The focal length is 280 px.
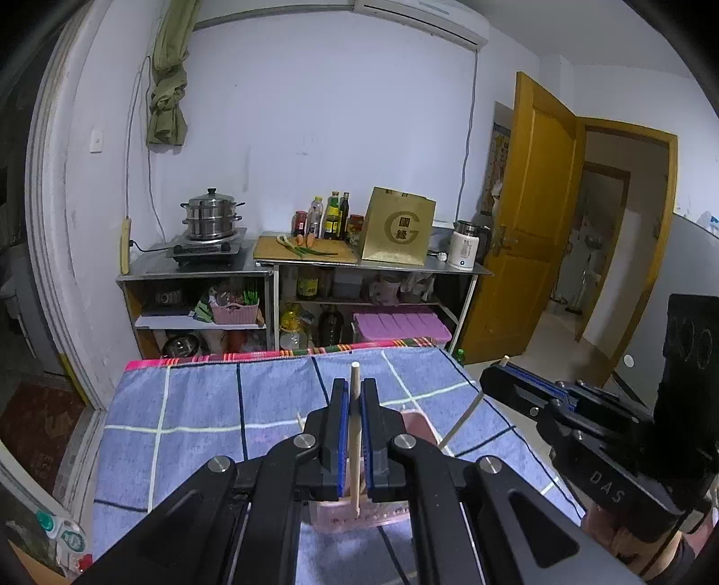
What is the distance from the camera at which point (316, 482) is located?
68mm

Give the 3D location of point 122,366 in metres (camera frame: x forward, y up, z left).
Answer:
(0.915, -0.236, 1.078)

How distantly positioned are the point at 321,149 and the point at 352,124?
0.22 m

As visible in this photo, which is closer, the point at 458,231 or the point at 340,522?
the point at 340,522

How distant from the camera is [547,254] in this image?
1545 mm

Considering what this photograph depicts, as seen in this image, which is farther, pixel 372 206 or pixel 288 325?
pixel 288 325

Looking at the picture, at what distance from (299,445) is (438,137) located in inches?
69.64

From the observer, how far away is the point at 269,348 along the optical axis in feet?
4.18

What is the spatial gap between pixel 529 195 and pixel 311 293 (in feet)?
4.60

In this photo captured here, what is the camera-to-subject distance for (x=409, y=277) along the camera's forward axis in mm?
1605

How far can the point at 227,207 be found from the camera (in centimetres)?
106.8

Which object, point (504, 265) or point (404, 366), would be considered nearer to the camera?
point (404, 366)

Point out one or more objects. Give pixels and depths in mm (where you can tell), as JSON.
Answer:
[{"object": "gold bag", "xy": [398, 230], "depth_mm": 1143}, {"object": "wooden chopstick", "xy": [354, 432]}, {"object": "pink basket", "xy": [417, 425], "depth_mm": 325}, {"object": "blue checked cloth", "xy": [201, 405], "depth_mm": 428}, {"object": "steamer pot", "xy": [211, 220], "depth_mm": 1035}, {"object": "yellow door", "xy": [534, 216], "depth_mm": 1356}]

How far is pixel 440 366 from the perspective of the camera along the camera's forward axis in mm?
633

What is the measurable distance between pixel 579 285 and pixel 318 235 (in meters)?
3.84

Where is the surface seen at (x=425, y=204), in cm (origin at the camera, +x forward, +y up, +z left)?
(110.3, 47.7, -29.8)

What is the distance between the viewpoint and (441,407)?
0.52 metres

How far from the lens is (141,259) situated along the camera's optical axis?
1016 millimetres
